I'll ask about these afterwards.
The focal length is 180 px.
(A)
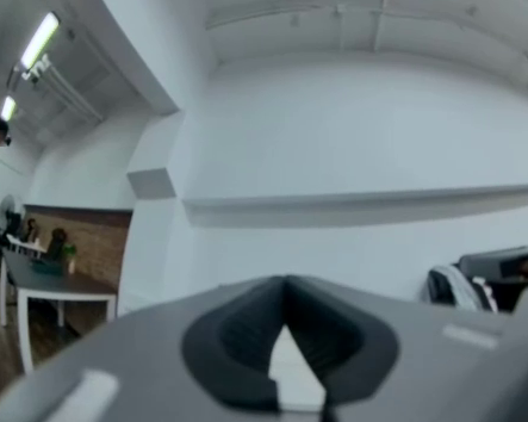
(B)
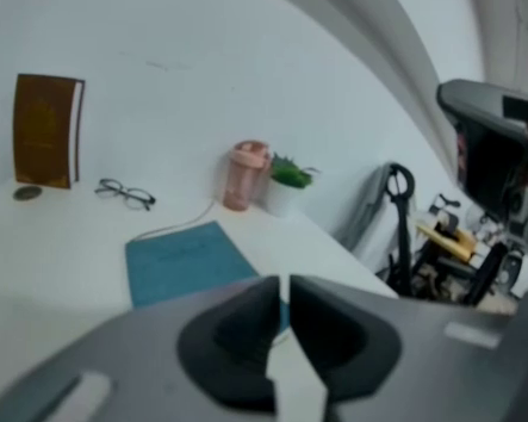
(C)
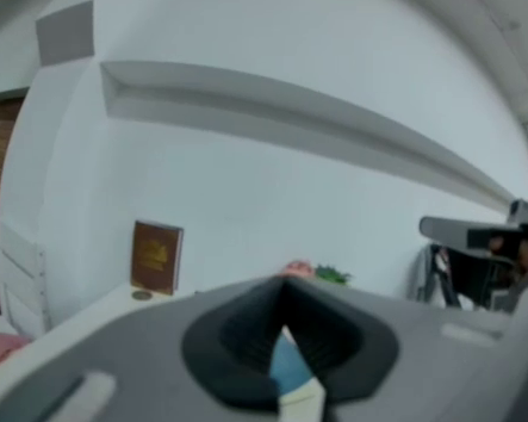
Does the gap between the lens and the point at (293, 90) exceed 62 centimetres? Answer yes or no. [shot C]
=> no
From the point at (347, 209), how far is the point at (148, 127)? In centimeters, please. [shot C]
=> 81
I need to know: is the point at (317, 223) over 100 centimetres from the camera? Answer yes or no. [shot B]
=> no
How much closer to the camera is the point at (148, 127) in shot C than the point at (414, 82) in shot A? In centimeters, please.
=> 42
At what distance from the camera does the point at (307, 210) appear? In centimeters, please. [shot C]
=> 63
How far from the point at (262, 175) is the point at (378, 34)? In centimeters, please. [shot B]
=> 69
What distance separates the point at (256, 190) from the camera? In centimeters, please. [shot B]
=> 52
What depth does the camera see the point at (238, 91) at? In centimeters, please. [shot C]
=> 53
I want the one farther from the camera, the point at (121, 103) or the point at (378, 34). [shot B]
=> point at (378, 34)
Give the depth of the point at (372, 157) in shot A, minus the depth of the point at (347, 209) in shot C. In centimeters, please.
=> 25
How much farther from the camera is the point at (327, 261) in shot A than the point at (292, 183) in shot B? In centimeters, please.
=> 52
